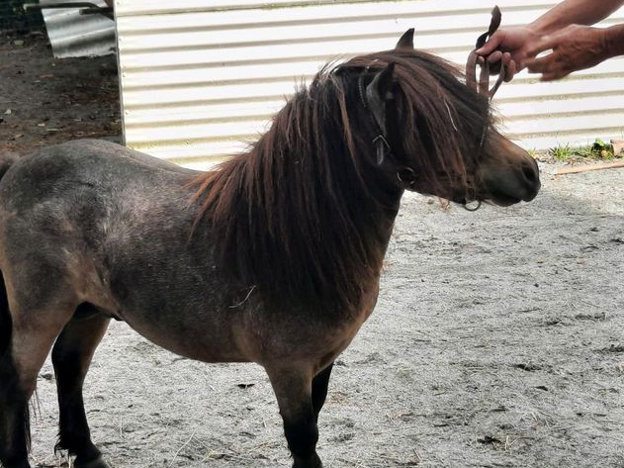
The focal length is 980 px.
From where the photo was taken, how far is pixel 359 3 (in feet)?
26.7

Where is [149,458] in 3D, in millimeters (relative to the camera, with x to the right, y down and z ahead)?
(-645, 893, 3894)

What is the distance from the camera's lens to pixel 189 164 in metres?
8.06

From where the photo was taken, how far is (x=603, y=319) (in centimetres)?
507

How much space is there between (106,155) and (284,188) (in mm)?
835

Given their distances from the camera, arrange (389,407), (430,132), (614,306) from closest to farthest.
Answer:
(430,132) < (389,407) < (614,306)

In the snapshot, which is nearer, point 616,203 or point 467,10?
point 616,203

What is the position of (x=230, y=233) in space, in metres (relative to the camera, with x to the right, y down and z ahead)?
(-0.26, 0.00, 3.14)

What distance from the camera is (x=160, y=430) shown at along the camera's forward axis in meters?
4.11

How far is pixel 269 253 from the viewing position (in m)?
3.09

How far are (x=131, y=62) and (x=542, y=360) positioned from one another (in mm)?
4595

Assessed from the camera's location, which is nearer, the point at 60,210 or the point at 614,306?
the point at 60,210

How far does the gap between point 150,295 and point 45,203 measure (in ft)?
1.69

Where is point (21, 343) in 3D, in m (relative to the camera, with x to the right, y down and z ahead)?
(-1.05, 0.39, 3.51)

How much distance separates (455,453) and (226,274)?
4.17 ft

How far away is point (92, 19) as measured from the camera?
40.7ft

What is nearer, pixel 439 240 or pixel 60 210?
pixel 60 210

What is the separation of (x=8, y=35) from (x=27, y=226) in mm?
10148

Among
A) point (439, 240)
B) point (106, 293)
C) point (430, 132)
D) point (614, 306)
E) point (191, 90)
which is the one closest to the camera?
point (430, 132)

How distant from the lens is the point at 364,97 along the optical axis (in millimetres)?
2884

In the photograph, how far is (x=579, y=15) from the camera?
10.9 feet

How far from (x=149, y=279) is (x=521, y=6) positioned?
19.2 feet

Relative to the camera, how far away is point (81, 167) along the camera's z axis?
346cm
